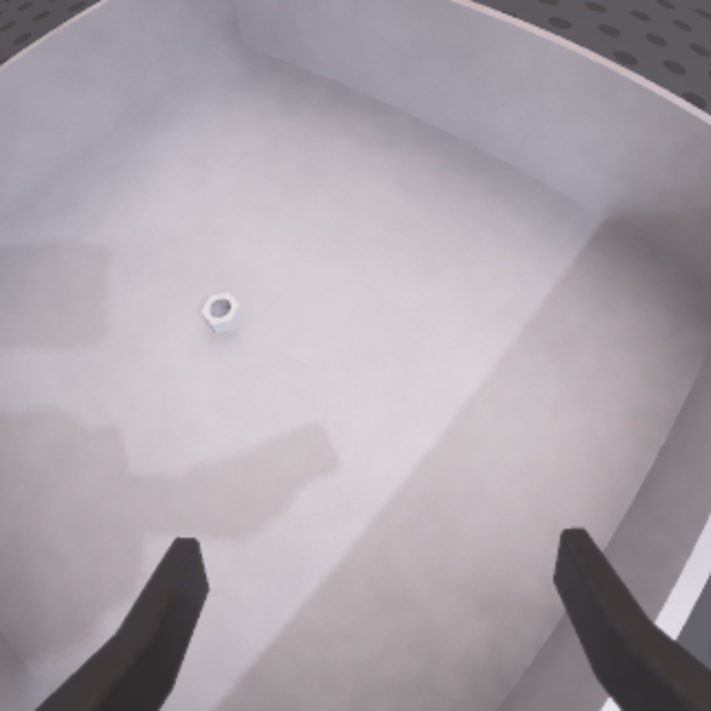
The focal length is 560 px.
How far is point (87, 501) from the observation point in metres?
0.180

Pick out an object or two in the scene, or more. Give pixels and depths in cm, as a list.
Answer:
- bin [316,447]: 18.6 cm
- nut [216,307]: 21.2 cm

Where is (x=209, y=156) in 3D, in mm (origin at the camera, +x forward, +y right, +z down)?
(257, -72, -97)

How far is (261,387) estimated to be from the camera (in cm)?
19.8

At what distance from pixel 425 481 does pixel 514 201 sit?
13.3 cm

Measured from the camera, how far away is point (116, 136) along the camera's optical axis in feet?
0.893

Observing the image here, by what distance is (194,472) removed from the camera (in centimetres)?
18.4

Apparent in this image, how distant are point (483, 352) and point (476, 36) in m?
0.132

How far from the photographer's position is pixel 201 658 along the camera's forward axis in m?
0.154

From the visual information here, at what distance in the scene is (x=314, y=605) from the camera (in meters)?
0.162

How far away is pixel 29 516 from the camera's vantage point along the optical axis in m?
0.177

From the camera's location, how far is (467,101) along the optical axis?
23.5 cm

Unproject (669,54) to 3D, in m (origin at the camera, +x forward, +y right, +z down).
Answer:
(0.312, 0.215, -0.216)
